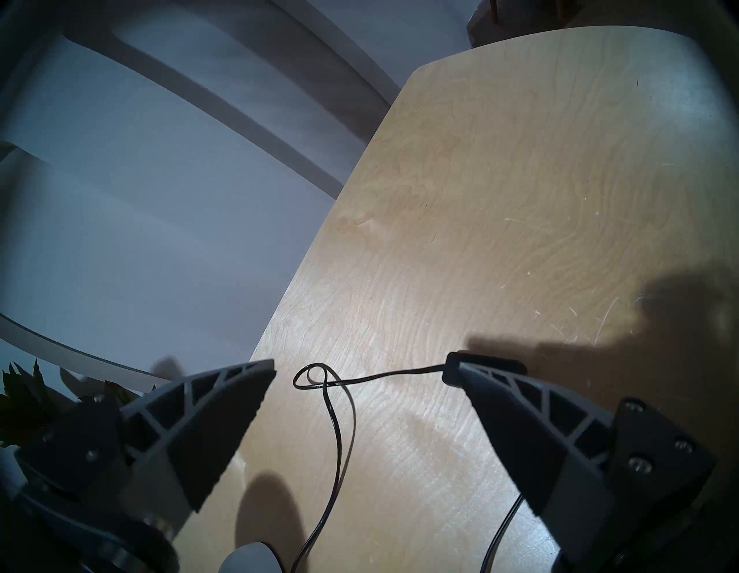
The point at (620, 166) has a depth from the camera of 0.179 m.
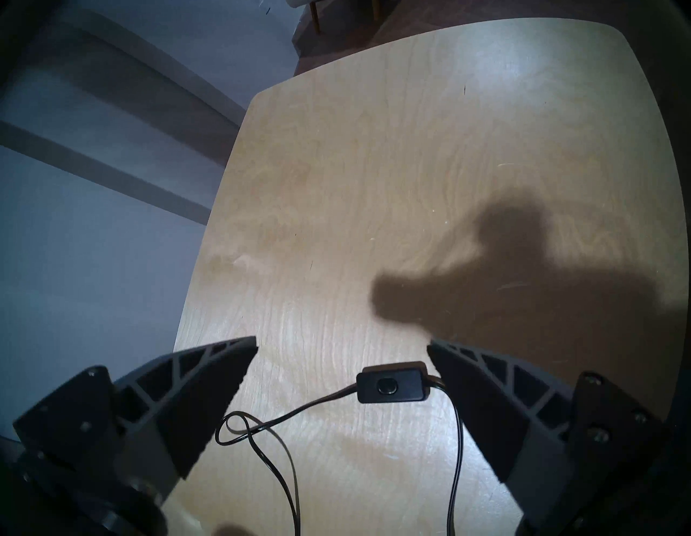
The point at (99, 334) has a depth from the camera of 1.045 m.
